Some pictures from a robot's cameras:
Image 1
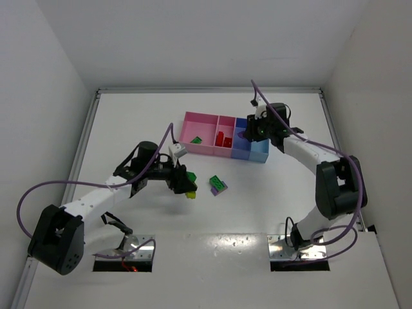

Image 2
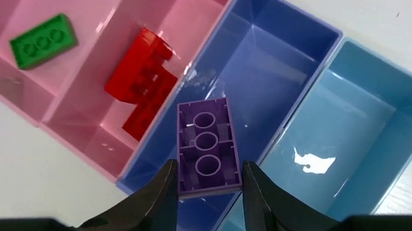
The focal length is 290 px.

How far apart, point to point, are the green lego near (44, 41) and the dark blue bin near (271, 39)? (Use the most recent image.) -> 22.0 cm.
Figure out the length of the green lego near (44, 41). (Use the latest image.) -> 6.6 cm.
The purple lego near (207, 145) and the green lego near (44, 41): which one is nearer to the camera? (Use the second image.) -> The purple lego.
